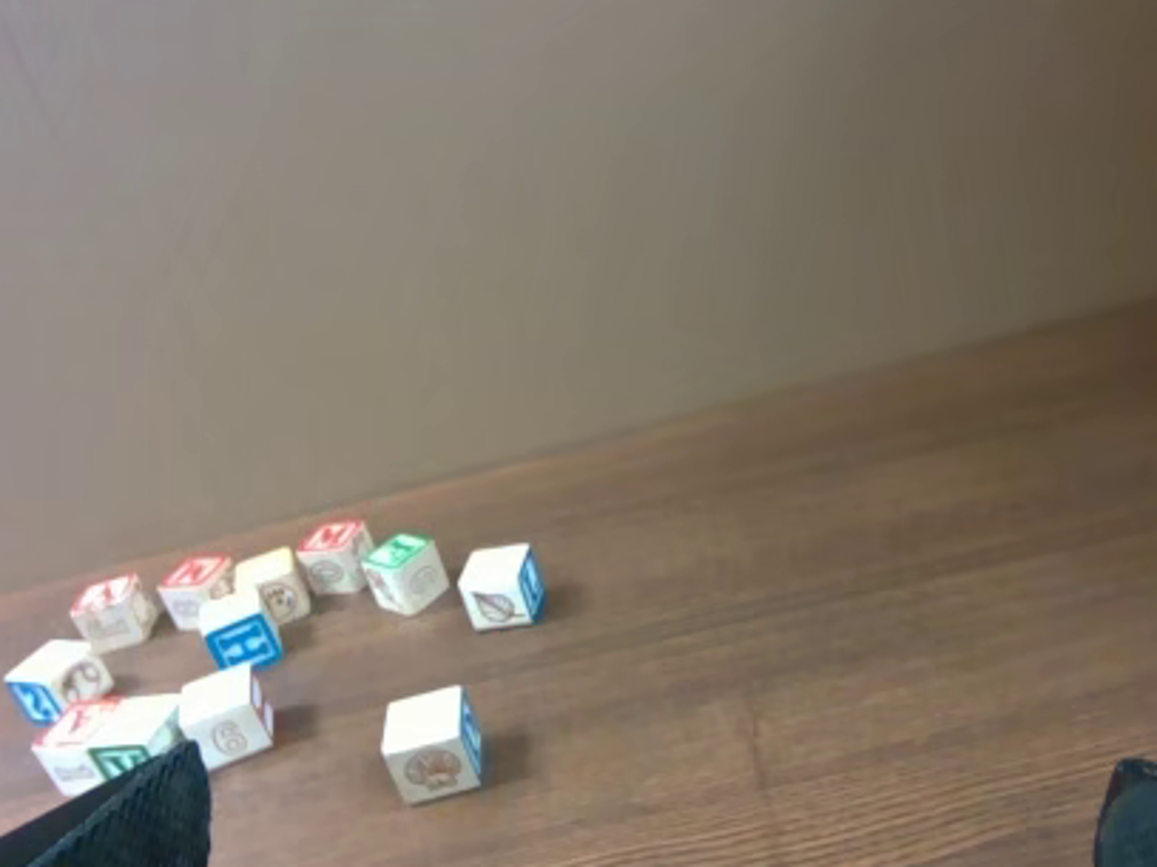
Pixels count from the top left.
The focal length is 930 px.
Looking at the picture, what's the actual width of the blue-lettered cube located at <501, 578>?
I'd put it at 3.8 centimetres.

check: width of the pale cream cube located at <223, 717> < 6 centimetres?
yes

